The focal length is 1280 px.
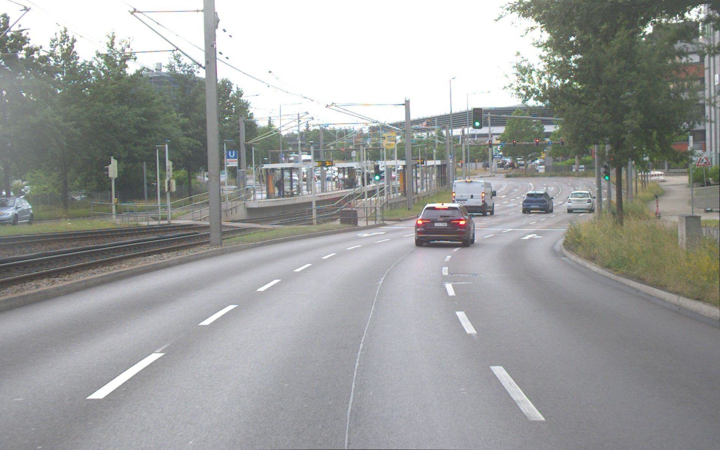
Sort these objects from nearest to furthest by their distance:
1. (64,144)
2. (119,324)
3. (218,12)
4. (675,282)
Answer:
(119,324) < (675,282) < (218,12) < (64,144)

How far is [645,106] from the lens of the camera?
1371 inches

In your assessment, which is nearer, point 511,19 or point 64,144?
point 511,19

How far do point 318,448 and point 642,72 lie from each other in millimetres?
30894

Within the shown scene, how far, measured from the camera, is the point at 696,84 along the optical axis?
117 feet

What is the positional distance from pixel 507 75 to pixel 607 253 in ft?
29.9

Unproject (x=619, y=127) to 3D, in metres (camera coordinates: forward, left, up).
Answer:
(34.96, -7.13, 2.51)

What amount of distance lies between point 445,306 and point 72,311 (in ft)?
17.7

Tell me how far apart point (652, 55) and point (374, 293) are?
62.0 ft

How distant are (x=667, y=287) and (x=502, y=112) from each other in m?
42.9

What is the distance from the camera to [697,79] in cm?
3487

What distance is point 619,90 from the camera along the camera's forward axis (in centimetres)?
3590

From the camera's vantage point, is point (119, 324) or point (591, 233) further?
point (591, 233)

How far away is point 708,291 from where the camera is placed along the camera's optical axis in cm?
1865

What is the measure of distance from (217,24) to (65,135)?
41.5 m

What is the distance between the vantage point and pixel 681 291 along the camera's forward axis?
2012cm

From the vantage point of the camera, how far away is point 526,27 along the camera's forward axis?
2163cm

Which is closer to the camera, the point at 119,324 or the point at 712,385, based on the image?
the point at 712,385

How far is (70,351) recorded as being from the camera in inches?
512

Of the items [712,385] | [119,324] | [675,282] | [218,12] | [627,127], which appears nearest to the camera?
[712,385]

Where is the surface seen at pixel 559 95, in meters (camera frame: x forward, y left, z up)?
(36.93, -5.80, 3.57)

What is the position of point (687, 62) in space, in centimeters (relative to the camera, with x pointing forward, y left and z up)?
(3473, -891, 423)

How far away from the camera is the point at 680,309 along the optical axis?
18768 millimetres
